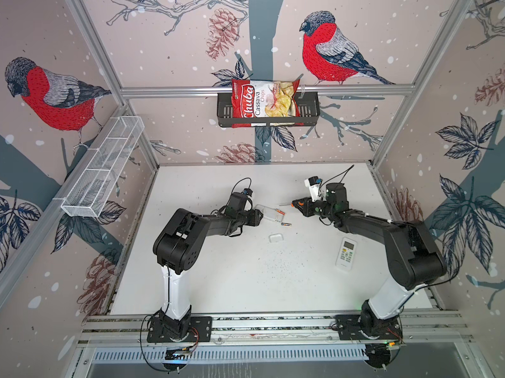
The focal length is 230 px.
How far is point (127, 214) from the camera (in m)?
1.03
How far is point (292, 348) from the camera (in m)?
0.71
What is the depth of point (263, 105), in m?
0.89
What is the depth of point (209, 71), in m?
0.92
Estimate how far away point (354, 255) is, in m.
0.90
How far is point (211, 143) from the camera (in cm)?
118.7
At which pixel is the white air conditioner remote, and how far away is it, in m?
(346, 255), 0.894 m
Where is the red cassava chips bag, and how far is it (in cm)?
(250, 99), 88.4 cm
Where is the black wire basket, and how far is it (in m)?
(309, 105), 0.961 m
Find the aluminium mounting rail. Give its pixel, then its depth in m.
(422, 327), 0.758 m
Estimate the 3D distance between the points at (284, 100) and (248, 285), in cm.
69.9
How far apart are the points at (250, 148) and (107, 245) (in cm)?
76.5
